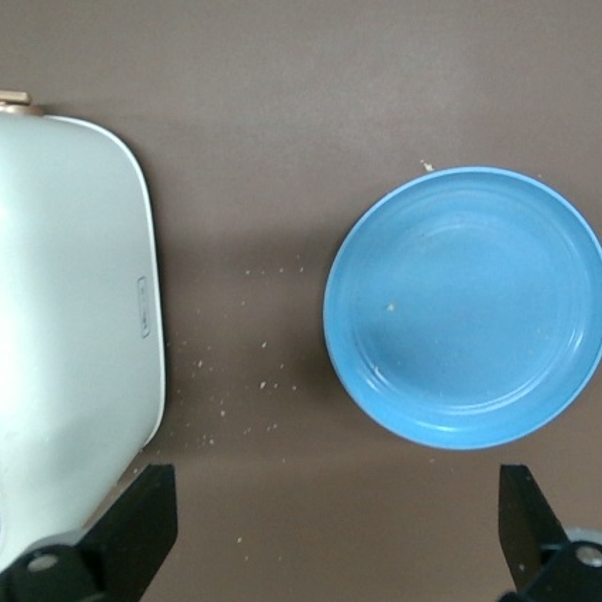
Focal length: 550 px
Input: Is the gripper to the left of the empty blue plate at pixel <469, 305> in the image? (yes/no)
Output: Yes
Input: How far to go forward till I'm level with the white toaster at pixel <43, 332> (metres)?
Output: 0.068 m
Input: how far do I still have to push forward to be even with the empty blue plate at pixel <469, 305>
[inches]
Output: 9.1 in
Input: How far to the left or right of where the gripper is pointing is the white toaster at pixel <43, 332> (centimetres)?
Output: Left 13.0 cm
